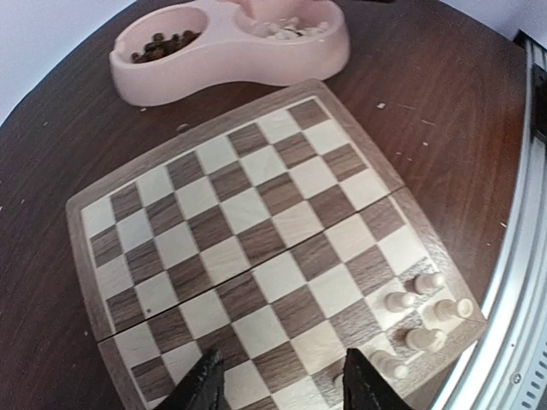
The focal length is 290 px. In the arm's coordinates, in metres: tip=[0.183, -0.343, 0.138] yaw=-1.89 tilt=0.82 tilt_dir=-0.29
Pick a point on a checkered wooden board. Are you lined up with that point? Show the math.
Checkered wooden board: at (259, 243)
Where the gripper would land if lowered vertically: (288, 345)
Error right in the picture ~ -0.022 m
Error up in the picture ~ 0.075 m
Picture right, in the arm's axes = (cos(yaw), sin(yaw)) = (cos(-1.89), sin(-1.89)) = (-0.314, -0.949)
Picture up, in the arm's axes = (-sin(yaw), cos(yaw)) = (0.949, -0.314)
Move = error right * picture right + error up * picture up = -0.022 * (-0.314, -0.949) + 0.075 * (0.949, -0.314) = (0.078, -0.003) m
New position = tip + move = (0.183, -0.343) + (0.078, -0.003) = (0.261, -0.346) m
Length of the move = sqrt(0.078**2 + (-0.003)**2) = 0.078 m
Lined up (within 0.02 m)? 0.078 >= 0.02, so no
